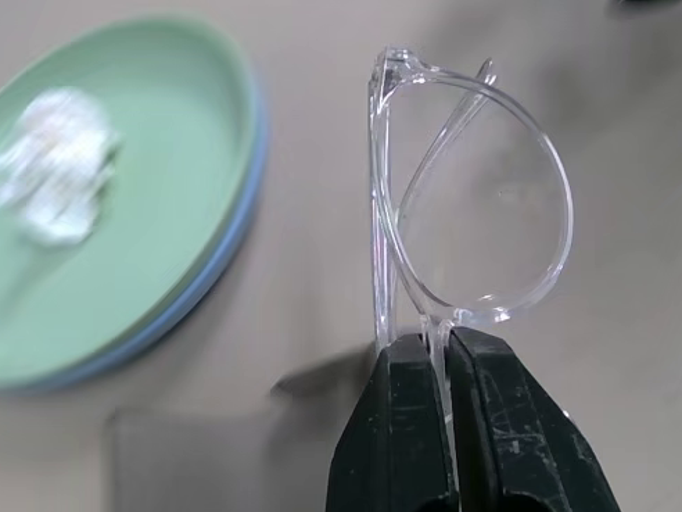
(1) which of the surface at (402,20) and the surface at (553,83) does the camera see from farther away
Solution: the surface at (402,20)
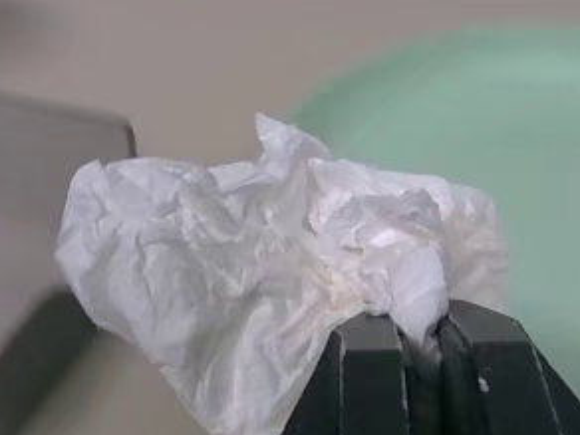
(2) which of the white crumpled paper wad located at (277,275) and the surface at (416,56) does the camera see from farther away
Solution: the surface at (416,56)
